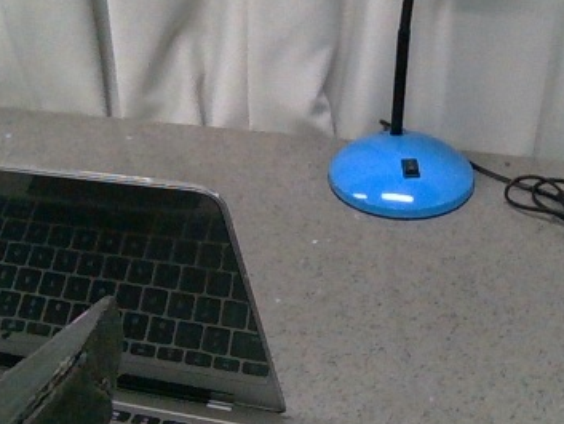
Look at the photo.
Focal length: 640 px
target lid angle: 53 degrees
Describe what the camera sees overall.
A partly open laptop is at the left, with its keyboard reflected in the dark screen and a dark gripper finger in front of it. A lamp with a round blue base, a black stem and a black cord stands further back on a speckled grey surface. Pale curtains hang behind everything.
Estimate the distance between the camera and the surface at x=496, y=338. Report lengths in meters. Format: JSON
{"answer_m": 0.446}
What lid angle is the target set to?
The target lid angle is 53 degrees.
The surface at x=457, y=80 vs the surface at x=382, y=298, which is nearer the lens? Format: JSON
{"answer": "surface at x=382, y=298"}
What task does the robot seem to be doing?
It seems to be opening or closing the laptop lid, though a single frame doesn't show which.
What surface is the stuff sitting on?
a speckled grey tabletop or counter
Please estimate how far the blue desk lamp located at x=403, y=68 lies from the surface at x=382, y=298. Report lengths in meters. Format: JSON
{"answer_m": 0.231}
